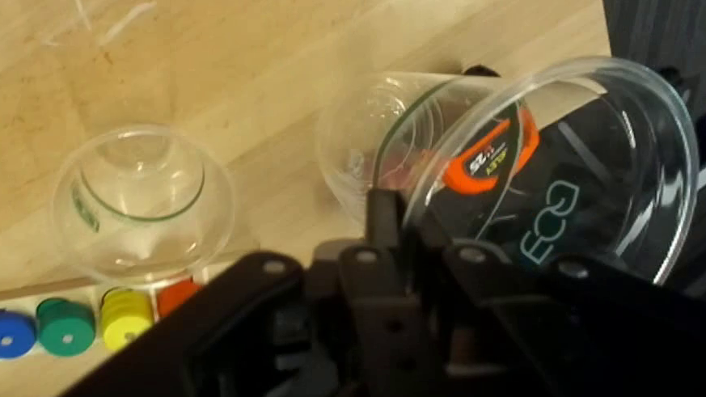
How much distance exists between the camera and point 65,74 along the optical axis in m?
0.35

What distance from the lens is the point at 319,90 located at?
418mm

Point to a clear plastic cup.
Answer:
(549, 166)

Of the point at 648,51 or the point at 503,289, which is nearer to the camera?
the point at 503,289

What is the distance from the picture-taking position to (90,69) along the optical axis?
1.161ft

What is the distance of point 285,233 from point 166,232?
92 millimetres

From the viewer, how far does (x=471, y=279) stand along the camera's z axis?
0.13m

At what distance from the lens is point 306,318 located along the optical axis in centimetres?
12.4

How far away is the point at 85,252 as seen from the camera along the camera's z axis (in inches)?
16.14

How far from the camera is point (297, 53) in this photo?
1.311 feet

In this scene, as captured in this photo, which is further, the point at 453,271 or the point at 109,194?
the point at 109,194

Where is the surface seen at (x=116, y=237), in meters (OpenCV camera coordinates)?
(-0.170, 0.028, 0.413)

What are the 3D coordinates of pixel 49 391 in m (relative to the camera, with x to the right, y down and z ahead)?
(-0.243, 0.155, 0.455)

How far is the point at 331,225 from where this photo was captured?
0.48 metres

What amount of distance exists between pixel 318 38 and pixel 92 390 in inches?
13.49

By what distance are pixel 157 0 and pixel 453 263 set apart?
293 mm

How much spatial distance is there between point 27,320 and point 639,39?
1696 millimetres

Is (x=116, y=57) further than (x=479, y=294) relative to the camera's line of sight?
Yes
